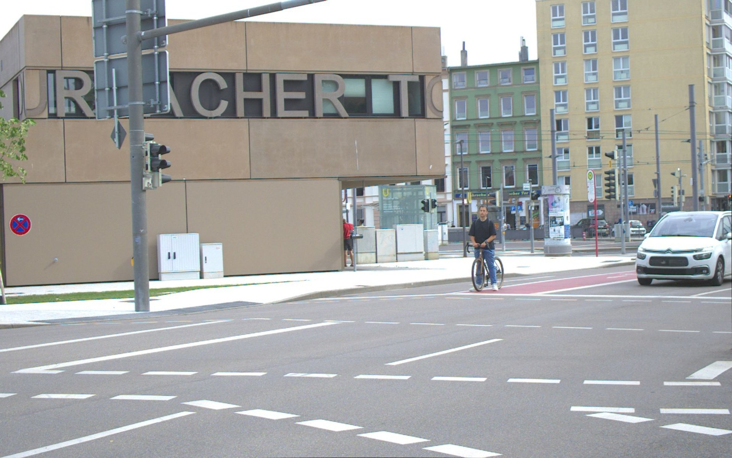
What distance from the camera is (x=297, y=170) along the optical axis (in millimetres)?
39209

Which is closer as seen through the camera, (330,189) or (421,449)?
(421,449)

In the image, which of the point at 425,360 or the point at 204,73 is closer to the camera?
the point at 425,360

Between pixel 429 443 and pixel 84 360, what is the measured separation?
6.54 meters

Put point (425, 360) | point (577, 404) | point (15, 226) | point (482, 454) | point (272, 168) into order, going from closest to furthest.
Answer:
point (482, 454)
point (577, 404)
point (425, 360)
point (15, 226)
point (272, 168)

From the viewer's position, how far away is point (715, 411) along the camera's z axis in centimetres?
1017

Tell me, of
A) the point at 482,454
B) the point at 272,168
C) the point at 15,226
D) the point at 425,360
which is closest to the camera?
the point at 482,454

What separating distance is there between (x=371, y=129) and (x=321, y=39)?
123 inches

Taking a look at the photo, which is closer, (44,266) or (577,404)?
(577,404)

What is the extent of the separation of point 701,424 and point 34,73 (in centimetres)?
3066

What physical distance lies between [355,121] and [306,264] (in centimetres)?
461

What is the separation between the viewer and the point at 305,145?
3931 cm

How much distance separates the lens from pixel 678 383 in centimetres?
1194

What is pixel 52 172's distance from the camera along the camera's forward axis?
36460 millimetres

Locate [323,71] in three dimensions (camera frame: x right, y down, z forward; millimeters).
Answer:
(-1228, -4609, 39575)

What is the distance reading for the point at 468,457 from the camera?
27.1ft

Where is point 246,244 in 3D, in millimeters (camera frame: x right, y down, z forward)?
(-3466, 595, 38591)

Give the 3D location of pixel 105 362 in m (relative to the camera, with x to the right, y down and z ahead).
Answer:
(-2.77, 1.47, 14.01)

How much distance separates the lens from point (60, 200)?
120 feet

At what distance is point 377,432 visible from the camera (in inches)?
368

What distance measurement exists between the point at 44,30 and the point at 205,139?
5.45 meters

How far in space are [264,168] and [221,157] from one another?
135 centimetres

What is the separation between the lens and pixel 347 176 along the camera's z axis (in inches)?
1567
